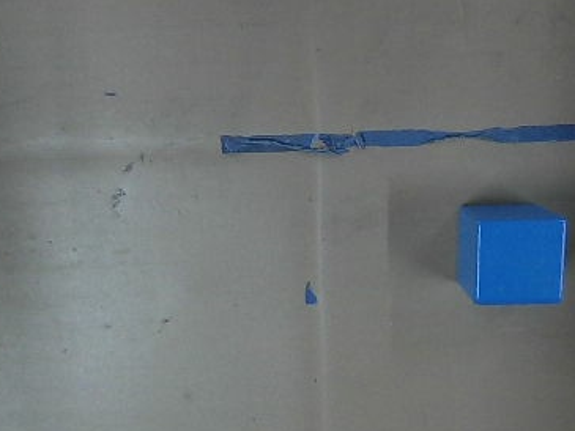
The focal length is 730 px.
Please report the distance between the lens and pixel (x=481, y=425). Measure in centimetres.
47.0 centimetres
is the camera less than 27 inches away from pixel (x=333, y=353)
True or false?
true
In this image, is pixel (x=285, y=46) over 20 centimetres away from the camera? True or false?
true
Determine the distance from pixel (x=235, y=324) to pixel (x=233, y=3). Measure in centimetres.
19.4 centimetres
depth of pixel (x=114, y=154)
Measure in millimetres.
443 millimetres
